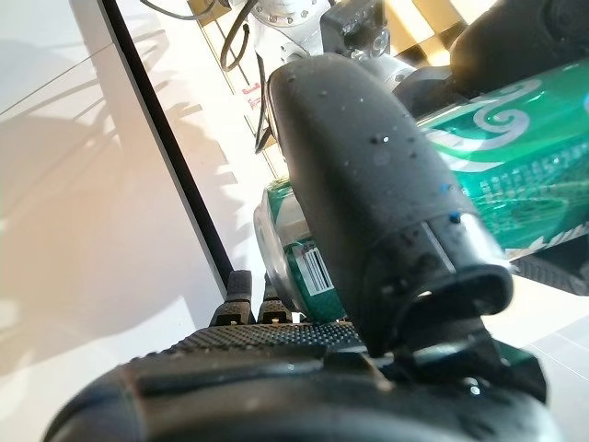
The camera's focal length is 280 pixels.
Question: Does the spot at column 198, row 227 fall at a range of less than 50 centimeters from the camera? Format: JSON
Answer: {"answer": true}

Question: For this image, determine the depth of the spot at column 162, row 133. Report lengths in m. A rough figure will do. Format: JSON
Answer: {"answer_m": 0.33}

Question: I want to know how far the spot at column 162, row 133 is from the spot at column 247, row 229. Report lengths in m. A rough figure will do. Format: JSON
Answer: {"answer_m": 0.16}

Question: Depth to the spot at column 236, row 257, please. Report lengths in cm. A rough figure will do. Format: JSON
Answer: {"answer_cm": 31}

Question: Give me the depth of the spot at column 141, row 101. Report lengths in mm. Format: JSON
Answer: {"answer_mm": 341}

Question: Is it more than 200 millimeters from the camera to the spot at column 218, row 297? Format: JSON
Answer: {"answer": true}

